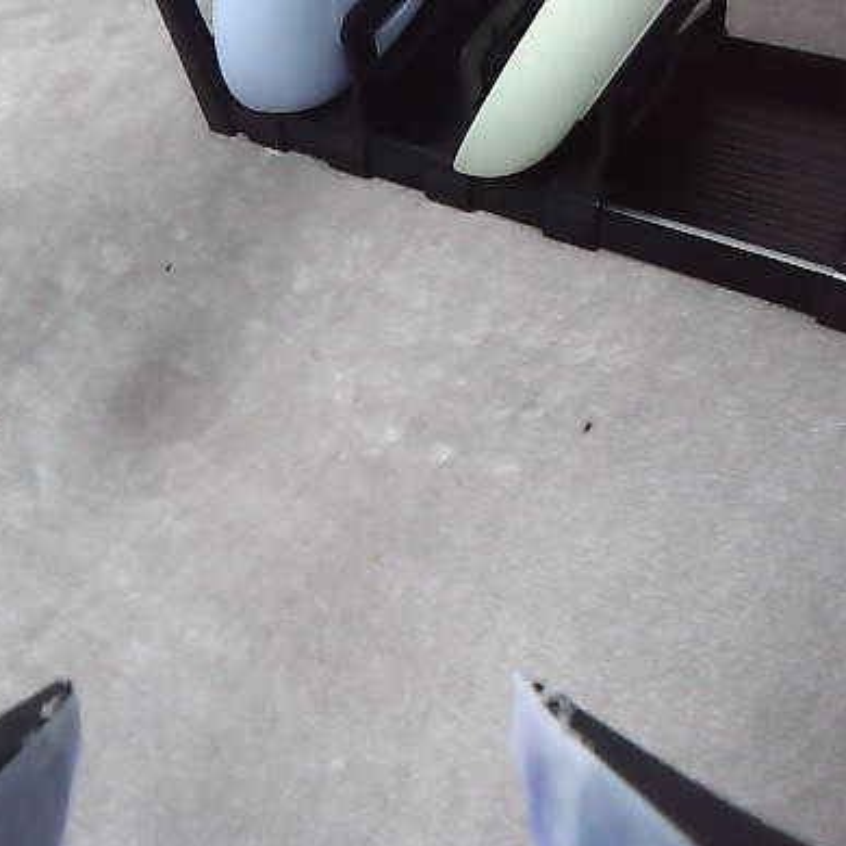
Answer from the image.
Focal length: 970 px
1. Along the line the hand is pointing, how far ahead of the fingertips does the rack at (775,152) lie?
Around 0.311m.
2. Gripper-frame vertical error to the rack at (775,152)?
0.066m up.
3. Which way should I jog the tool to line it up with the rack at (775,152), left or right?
Right.
